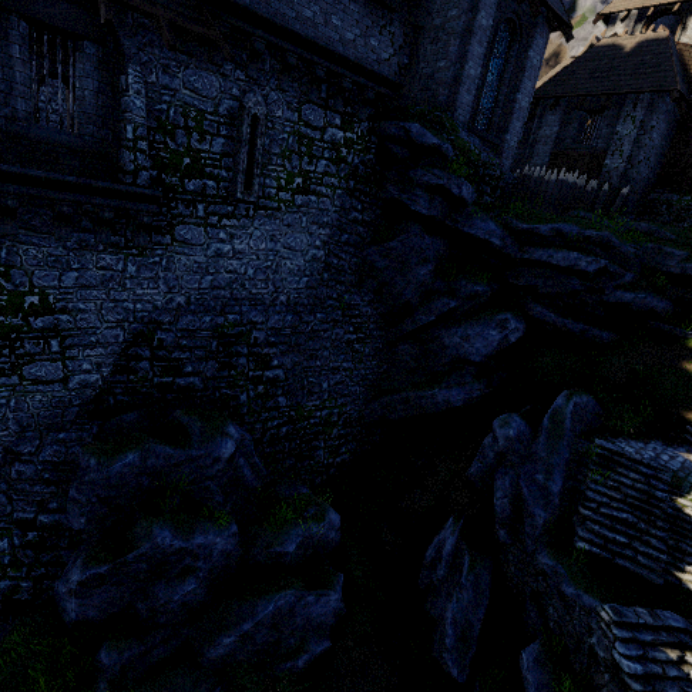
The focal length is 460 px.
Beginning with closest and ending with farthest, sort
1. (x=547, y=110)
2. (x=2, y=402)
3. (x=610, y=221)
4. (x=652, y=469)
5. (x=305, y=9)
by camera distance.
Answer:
(x=2, y=402) → (x=305, y=9) → (x=652, y=469) → (x=610, y=221) → (x=547, y=110)

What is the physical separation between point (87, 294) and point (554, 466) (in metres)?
14.3

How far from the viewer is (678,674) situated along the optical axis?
10285mm

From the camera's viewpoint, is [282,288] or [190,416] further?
[282,288]

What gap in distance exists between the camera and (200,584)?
35.0ft

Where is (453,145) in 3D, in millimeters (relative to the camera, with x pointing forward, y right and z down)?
(16978, 3758, -7047)

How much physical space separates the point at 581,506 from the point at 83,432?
14281 millimetres

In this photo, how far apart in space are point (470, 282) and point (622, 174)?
39.0 ft

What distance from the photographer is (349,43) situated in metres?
13.3

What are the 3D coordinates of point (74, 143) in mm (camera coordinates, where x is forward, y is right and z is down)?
(10085, -6029, -4458)

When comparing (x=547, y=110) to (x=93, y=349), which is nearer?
(x=93, y=349)

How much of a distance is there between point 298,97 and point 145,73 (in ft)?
14.0

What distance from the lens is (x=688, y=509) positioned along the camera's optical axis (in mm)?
13769

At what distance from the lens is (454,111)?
17311 millimetres

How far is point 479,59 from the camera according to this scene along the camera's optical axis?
17.3 meters

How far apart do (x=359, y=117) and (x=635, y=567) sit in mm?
15238

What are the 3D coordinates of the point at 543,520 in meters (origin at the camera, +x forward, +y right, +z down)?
(13.61, 5.84, 5.24)

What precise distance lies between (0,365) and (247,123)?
27.9ft

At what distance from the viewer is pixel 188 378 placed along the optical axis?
12.9 metres

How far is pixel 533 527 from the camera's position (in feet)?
44.9

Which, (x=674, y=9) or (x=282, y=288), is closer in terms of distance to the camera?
(x=282, y=288)

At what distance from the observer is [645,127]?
23.1 m

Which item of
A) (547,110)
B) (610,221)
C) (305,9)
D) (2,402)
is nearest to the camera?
(2,402)
